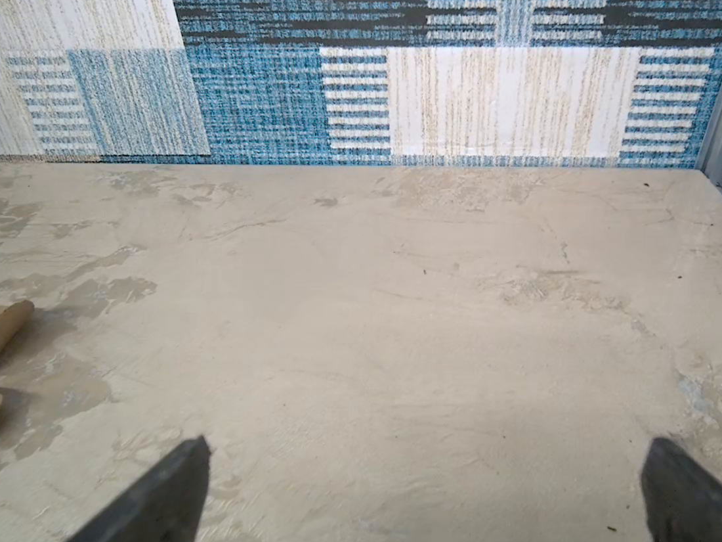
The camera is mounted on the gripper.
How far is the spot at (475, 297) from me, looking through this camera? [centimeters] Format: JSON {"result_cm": 30.6}
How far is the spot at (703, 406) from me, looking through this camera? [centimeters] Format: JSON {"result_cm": 22.6}
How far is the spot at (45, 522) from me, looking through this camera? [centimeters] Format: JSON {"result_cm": 23.5}
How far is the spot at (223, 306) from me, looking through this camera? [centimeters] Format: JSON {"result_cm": 32.7}
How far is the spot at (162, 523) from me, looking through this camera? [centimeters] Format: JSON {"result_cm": 9.1}
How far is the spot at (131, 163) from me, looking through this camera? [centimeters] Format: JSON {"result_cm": 55.9}
